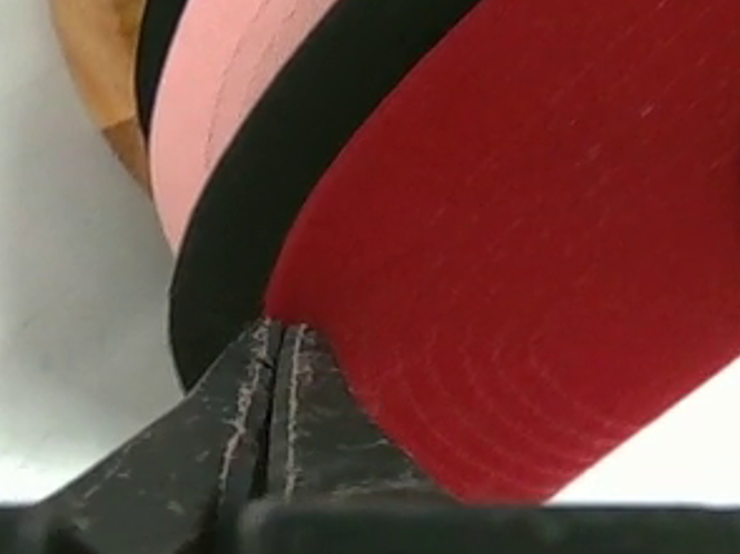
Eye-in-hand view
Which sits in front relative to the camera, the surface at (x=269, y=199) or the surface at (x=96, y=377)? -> Of the surface at (x=269, y=199) and the surface at (x=96, y=377), nearest the camera position is the surface at (x=269, y=199).
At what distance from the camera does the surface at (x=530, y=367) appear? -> The camera sees the surface at (x=530, y=367) at a depth of 15.1 cm.
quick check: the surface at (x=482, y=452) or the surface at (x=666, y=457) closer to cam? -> In the comparison between the surface at (x=482, y=452) and the surface at (x=666, y=457), the closer to the camera is the surface at (x=482, y=452).
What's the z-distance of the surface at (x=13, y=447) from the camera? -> Measured from the camera, the surface at (x=13, y=447) is 20.1 cm away.
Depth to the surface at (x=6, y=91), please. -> The distance from the camera to the surface at (x=6, y=91) is 20.8 cm.
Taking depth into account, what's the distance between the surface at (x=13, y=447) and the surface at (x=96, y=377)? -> Straight-line distance, the surface at (x=13, y=447) to the surface at (x=96, y=377): 2.4 cm.
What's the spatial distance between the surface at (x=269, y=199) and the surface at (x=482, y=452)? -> The segment joining the surface at (x=269, y=199) and the surface at (x=482, y=452) has a length of 5.6 cm.
